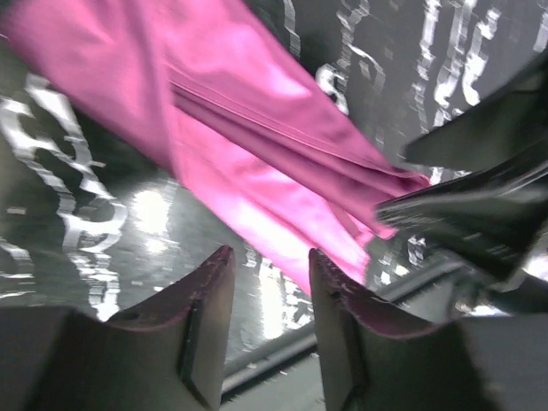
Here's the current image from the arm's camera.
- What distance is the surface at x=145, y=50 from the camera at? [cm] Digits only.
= 14.4
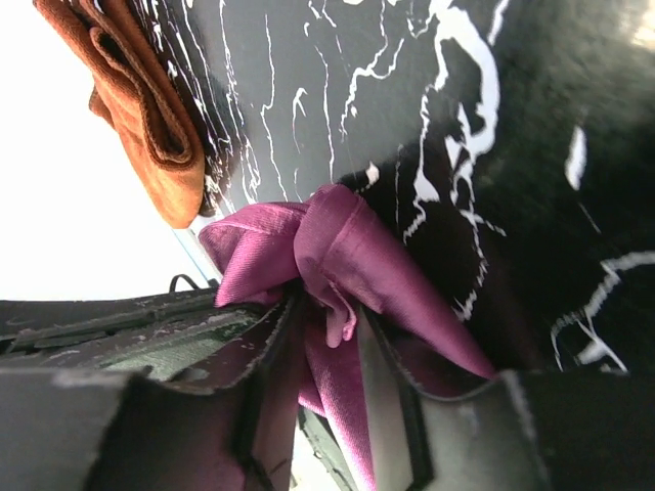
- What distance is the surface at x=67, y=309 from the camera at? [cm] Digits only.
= 11.4
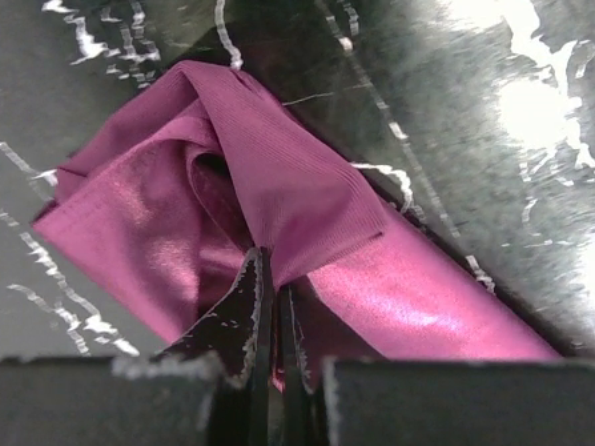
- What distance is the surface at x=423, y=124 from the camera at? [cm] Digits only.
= 15.3
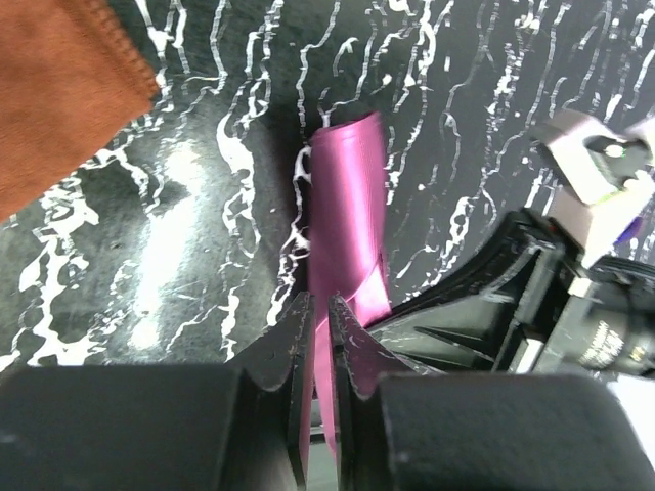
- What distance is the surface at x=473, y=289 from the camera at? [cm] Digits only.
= 22.5
